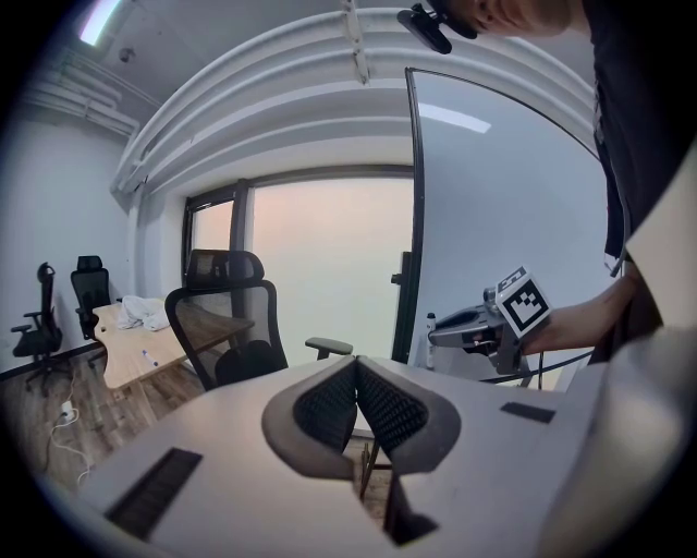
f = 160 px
Where in the image can you see a marker? (430, 323)
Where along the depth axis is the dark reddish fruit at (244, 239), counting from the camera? I can't see the dark reddish fruit here.
